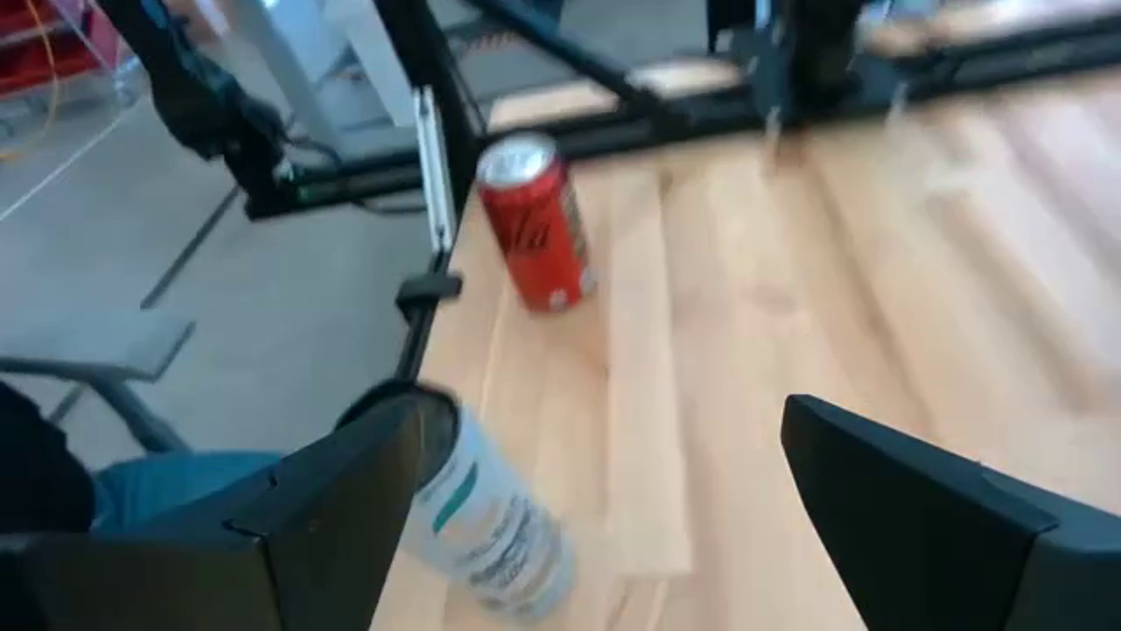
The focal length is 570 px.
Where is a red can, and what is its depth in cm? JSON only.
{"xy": [522, 181], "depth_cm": 36.9}
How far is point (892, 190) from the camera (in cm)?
45.3
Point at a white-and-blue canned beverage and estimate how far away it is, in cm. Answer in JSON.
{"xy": [484, 533], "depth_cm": 22.7}
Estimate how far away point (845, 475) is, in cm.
8.8
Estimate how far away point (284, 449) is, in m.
1.531
